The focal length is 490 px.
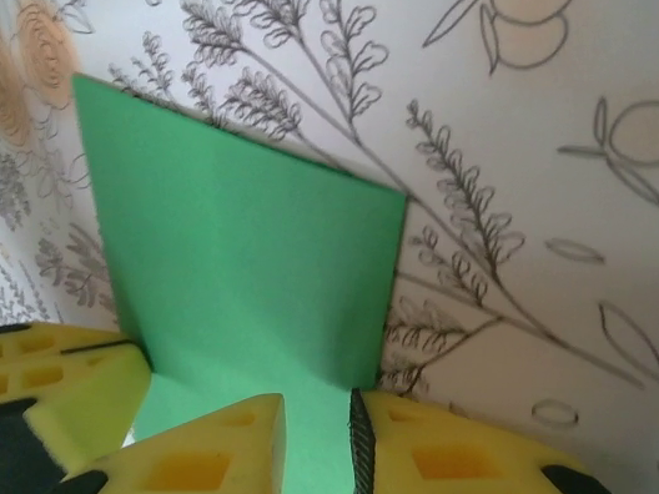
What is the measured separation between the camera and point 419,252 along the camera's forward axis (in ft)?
0.246

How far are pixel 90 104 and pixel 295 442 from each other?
0.316 feet

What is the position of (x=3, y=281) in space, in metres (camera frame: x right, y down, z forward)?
(-0.160, 0.017, 0.233)

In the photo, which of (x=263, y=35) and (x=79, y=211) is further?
(x=79, y=211)

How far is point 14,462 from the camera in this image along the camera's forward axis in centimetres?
11.8

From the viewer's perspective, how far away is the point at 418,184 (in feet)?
0.231

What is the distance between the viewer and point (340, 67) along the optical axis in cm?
7.0

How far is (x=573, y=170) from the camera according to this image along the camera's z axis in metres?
0.057

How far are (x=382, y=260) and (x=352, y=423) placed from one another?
0.033m

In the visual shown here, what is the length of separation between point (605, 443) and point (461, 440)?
0.064 feet

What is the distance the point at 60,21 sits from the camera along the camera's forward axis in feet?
0.365

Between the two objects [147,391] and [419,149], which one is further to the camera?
[147,391]

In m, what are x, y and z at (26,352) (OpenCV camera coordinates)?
(-0.092, 0.032, 0.146)

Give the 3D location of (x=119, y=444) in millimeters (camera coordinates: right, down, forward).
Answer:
(-61, 58, 142)

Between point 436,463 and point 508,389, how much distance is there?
16 mm

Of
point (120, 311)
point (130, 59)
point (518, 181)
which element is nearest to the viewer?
point (518, 181)

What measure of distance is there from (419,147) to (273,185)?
3.0 cm

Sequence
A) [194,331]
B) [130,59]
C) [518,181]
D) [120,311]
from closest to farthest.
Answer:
[518,181] < [130,59] < [194,331] < [120,311]

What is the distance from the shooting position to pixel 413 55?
6.3 centimetres

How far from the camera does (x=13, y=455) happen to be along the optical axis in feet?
0.385

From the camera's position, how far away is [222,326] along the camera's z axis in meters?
0.119

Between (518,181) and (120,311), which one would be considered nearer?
(518,181)
